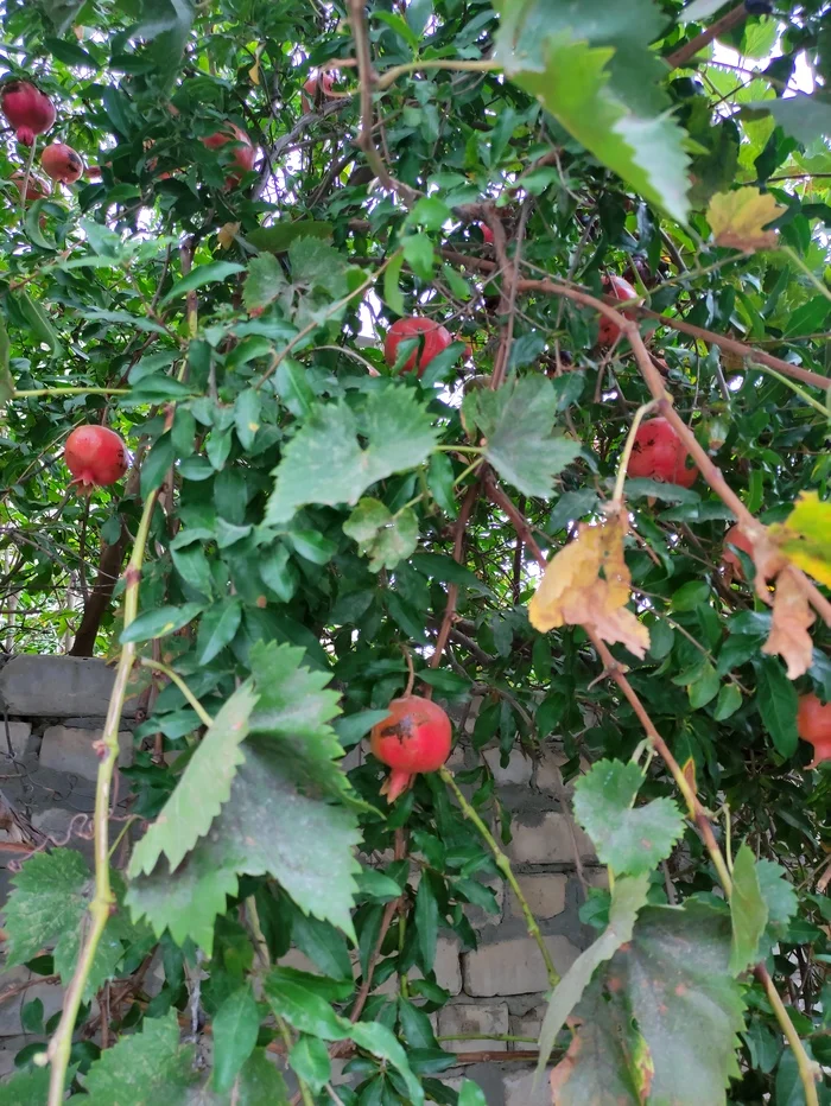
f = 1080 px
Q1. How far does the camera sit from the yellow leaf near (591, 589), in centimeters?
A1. The yellow leaf near (591, 589) sits about 70.3 cm away.

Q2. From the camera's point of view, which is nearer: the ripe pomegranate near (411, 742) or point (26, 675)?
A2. I'd say the ripe pomegranate near (411, 742).

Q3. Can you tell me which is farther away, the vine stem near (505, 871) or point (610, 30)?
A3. The vine stem near (505, 871), it's more distant.

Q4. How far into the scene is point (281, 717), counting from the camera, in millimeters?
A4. Maybe 699 mm.

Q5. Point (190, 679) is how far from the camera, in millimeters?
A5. Close to 779 mm.

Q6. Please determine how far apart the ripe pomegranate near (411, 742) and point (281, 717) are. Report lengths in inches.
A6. They're about 7.2 in apart.

